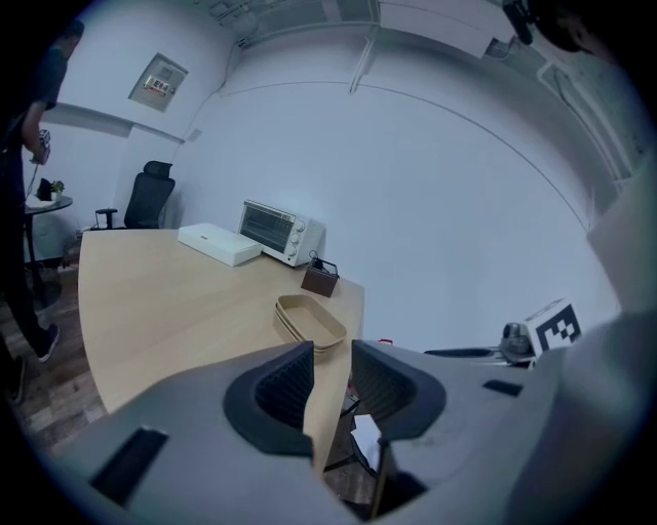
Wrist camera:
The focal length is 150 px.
I want to know how far pixel (386, 260) is from the camera. Tell me briefly.
The z-distance from the camera to pixel (386, 260) is 89.0 cm.

If I'm looking through this camera, how far away is pixel (429, 269)? Tell me briefly.
In this image, the depth of pixel (429, 269) is roughly 82.6 cm.

Farther one, pixel (238, 243) or pixel (353, 335)? Tell me briefly.
Seen from the camera, of pixel (238, 243) and pixel (353, 335) the further one is pixel (238, 243).

What depth does the camera see pixel (235, 291) at? Tell me briefly.
From where the picture was taken, pixel (235, 291) is about 41.3 cm away.

